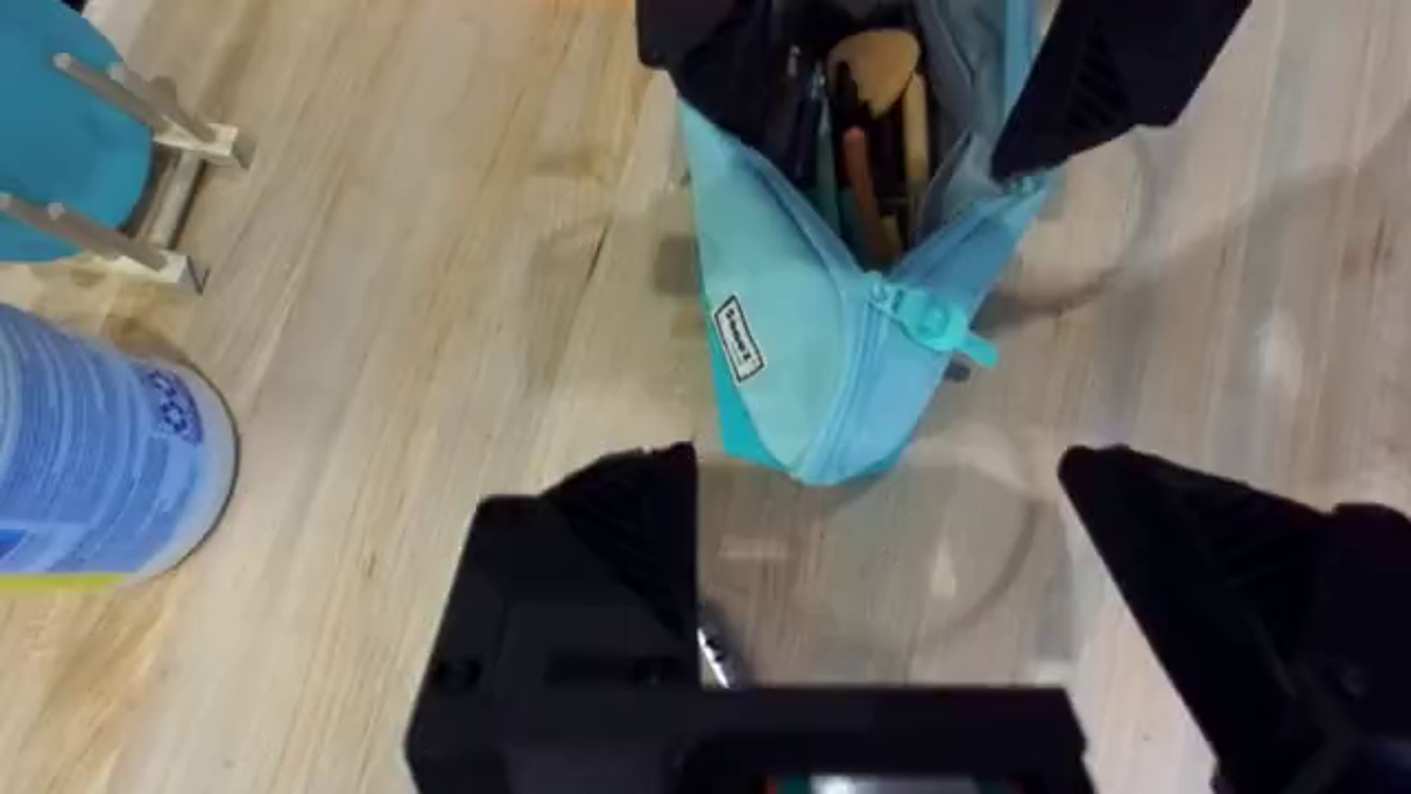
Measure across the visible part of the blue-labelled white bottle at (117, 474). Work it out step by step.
Physical size ≈ 9.6 cm
Edges: (117, 351), (117, 581)
Size in the image = 581 - 351 = 230 px
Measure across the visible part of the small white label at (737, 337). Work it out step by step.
Physical size ≈ 3.1 cm
Edges: (724, 303), (752, 375)
Size in the image = sqrt((752 - 724)^2 + (375 - 303)^2) = 77 px
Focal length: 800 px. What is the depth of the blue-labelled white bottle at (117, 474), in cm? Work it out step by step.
Depth = focal length * physical size / size in the image = 800 * 9.6 / 230 = 33.4 cm
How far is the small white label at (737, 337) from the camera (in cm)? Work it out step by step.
Depth = focal length * physical size / size in the image = 800 * 3.1 / 77 = 32.2 cm
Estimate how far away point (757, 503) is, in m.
0.35
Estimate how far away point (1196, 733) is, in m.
0.32
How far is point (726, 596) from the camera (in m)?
0.34
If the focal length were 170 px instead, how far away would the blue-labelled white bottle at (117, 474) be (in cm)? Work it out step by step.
Depth = focal length * physical size / size in the image = 170 * 9.6 / 230 = 7.1 cm
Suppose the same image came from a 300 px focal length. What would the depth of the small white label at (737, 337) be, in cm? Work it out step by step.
Depth = focal length * physical size / size in the image = 300 * 3.1 / 77 = 12.1 cm
